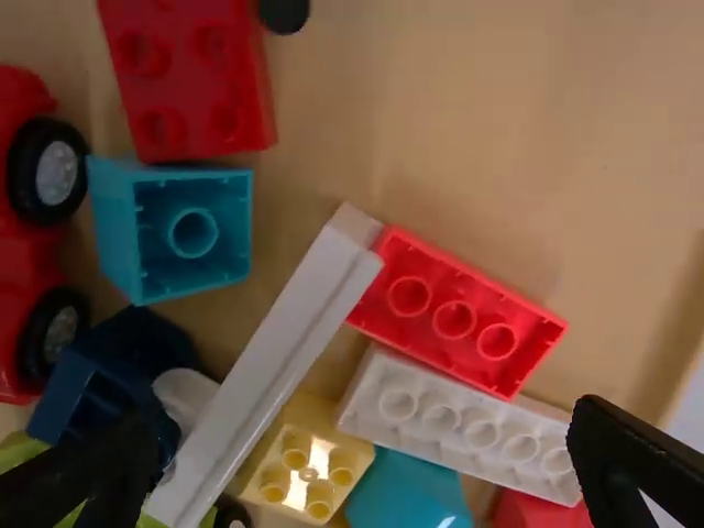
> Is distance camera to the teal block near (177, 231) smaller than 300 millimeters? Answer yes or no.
Yes
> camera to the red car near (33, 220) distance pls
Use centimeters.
Roughly 10.7 centimeters.
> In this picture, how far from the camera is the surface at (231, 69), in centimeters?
The surface at (231, 69) sits about 9.8 centimeters away.
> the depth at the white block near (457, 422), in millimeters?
140 millimeters.
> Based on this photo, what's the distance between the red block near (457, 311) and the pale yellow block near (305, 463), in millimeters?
Approximately 68 millimeters.
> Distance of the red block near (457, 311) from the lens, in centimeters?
It's 13.1 centimeters away.
